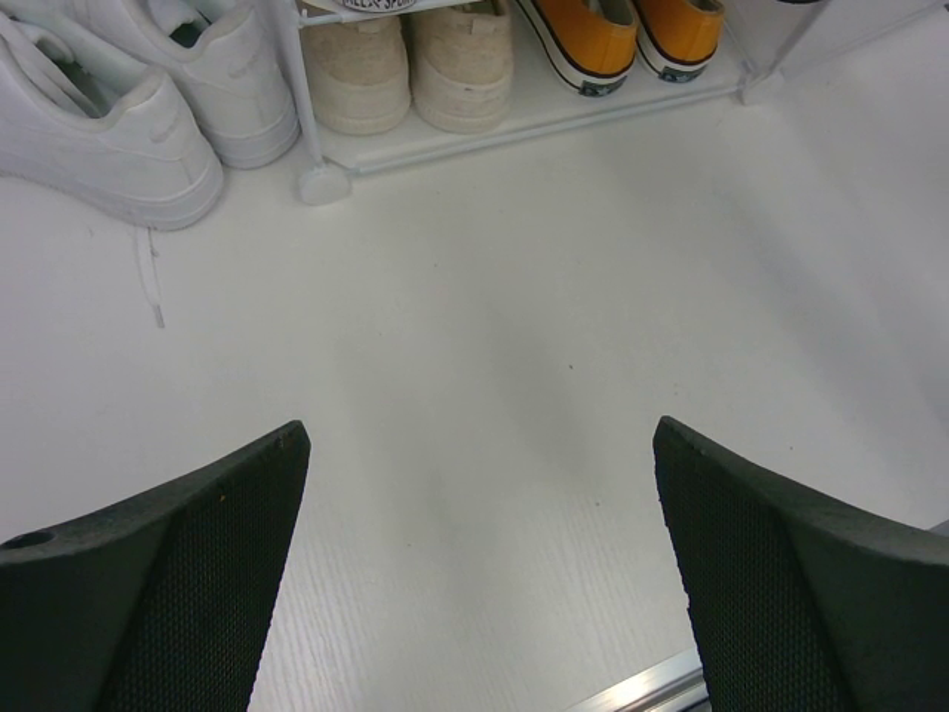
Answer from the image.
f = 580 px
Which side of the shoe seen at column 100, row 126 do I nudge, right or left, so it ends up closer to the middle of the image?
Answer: Left.
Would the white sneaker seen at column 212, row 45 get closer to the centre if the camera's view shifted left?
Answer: Yes.
